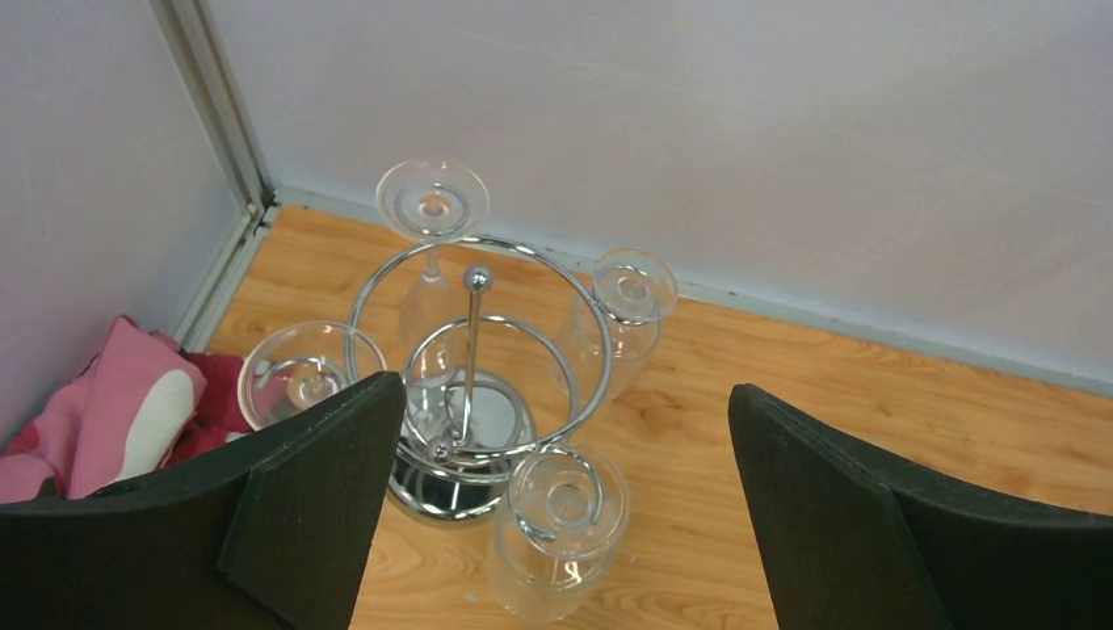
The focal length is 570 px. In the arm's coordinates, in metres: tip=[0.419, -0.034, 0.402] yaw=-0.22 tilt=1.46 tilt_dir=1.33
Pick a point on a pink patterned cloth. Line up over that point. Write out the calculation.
Pink patterned cloth: at (99, 440)
Where the gripper would land: (475, 594)
Offset right in the picture ≈ -0.270 m
Offset up in the picture ≈ 0.071 m
Picture right, in the arm's axes = (cos(yaw), sin(yaw)) = (cos(-0.22), sin(-0.22)) = (0.976, -0.218)
Picture up, in the arm's axes = (-sin(yaw), cos(yaw)) = (0.218, 0.976)
Move = offset right · picture right + offset up · picture up = -0.270 · (0.976, -0.218) + 0.071 · (0.218, 0.976) = (-0.248, 0.128) m
Goal = tip + move = (0.419, -0.034) + (-0.248, 0.128) = (0.171, 0.094) m
Distance to move = √((-0.248)² + 0.128²) = 0.279 m
Already lined up (within 0.02 m)? 0.279 ≥ 0.02, so no
